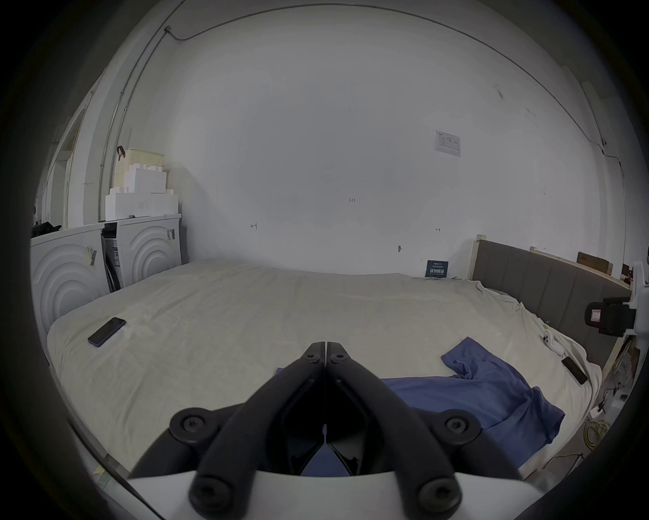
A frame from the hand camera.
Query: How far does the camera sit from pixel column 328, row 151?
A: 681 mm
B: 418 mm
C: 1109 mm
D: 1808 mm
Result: C
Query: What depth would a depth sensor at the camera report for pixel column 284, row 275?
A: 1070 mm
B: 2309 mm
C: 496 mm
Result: A
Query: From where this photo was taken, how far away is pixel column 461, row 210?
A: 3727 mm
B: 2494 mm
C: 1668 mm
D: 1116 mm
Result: D
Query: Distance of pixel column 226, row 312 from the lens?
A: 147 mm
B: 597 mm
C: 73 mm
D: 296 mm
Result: B
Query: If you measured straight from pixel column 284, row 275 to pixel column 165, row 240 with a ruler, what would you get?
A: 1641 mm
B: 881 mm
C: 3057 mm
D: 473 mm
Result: B
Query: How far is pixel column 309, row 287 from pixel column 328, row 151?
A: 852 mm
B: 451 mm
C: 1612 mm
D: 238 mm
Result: A
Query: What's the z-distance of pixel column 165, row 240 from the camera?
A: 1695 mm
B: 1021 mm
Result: B
